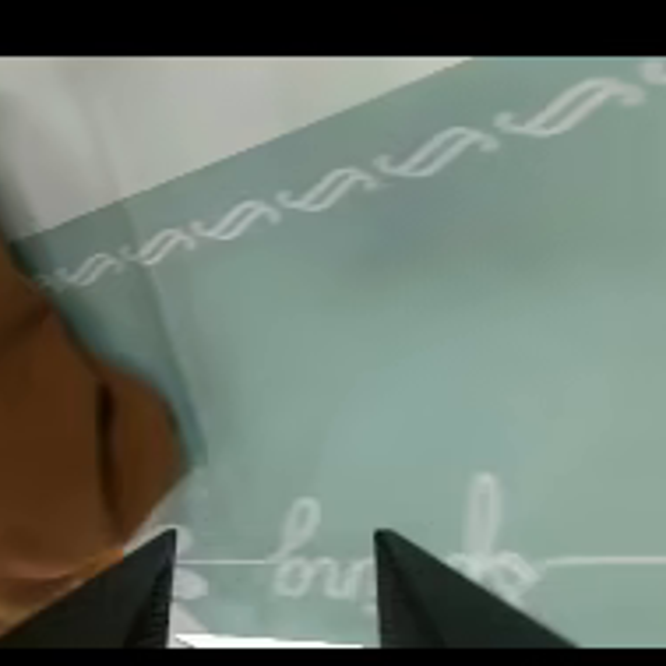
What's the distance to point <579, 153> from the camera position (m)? about 0.208 m
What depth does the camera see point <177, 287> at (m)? about 0.280 m
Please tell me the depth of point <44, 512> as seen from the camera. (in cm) about 26.0 cm
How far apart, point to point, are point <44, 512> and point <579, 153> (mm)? about 194 mm
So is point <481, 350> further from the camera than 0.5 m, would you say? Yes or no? no
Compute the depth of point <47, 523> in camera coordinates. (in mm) about 260 mm
